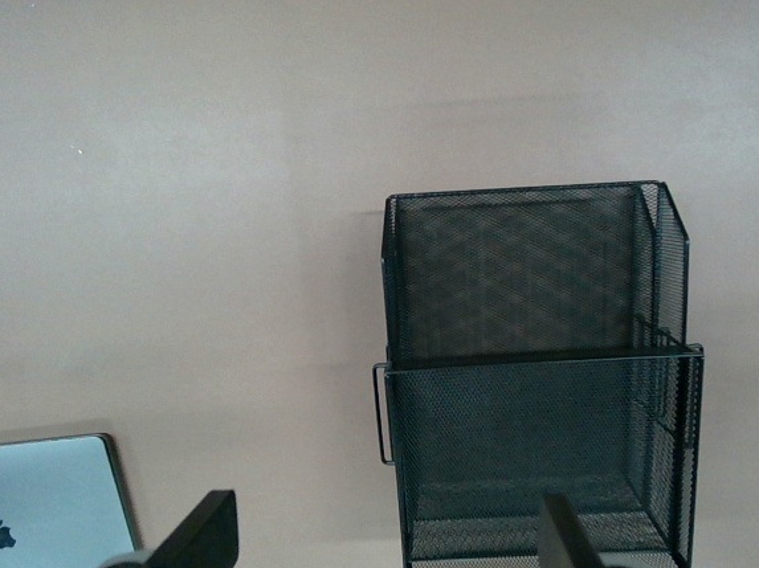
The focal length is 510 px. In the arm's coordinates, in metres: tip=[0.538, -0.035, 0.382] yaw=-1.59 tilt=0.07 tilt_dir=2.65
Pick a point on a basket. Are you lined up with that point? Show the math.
Basket: pixel (513, 290)
Going straight down, the gripper lands at: (425, 310)
Offset right in the image ≈ 0.093 m
Offset up in the image ≈ 0.020 m
Image right, in the arm's axes = (cos(yaw), sin(yaw)) = (cos(-1.59), sin(-1.59)) = (-0.019, -1.000)
Image up, in the arm's axes = (-sin(yaw), cos(yaw)) = (1.000, -0.019)
Move = offset right · image right + offset up · image up = 0.093 · (-0.019, -1.000) + 0.020 · (1.000, -0.019) = (0.018, -0.093) m
Goal = tip + move = (0.538, -0.035) + (0.018, -0.093) = (0.556, -0.128) m
Length of the move = √(0.018² + (-0.093)²) = 0.095 m
Lined up (within 0.02 m)? 0.095 ≥ 0.02, so no
